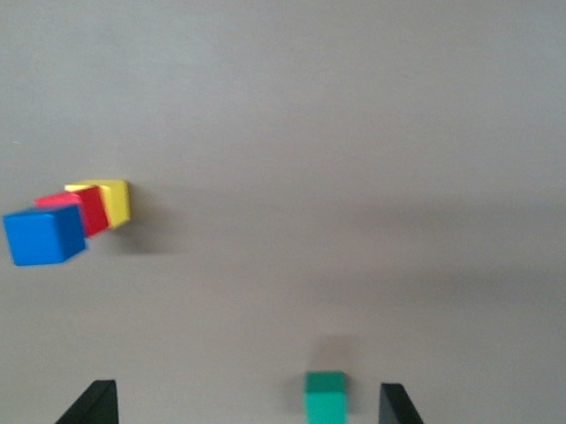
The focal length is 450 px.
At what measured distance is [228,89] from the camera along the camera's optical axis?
0.51 m

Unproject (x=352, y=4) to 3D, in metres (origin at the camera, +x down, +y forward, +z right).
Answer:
(-0.222, 0.484, 0.074)

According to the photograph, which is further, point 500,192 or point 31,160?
point 31,160

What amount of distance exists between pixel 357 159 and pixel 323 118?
0.06 meters

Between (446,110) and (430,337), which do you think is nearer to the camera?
(446,110)

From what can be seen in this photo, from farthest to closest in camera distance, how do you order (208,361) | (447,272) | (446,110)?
1. (208,361)
2. (447,272)
3. (446,110)

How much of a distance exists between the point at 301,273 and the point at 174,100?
255 mm

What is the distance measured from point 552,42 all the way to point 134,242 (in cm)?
52.8

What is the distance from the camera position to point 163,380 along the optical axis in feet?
1.97

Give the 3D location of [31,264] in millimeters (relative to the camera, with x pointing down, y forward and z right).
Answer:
(49, 415, -236)

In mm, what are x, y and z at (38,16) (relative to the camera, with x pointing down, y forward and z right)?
(-223, 514, -279)

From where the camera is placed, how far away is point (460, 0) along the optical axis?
475 millimetres

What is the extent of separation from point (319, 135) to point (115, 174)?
0.824ft

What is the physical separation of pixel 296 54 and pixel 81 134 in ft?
0.89

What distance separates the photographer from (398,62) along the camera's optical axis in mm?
492

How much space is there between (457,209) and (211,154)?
11.58 inches

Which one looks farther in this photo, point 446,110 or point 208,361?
point 208,361

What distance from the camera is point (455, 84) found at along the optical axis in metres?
0.49

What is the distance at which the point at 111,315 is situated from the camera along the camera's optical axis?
0.58 m

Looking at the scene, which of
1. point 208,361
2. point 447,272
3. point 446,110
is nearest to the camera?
point 446,110

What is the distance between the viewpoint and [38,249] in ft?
1.35

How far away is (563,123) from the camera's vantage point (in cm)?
49.1

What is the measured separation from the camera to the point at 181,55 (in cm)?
51.0
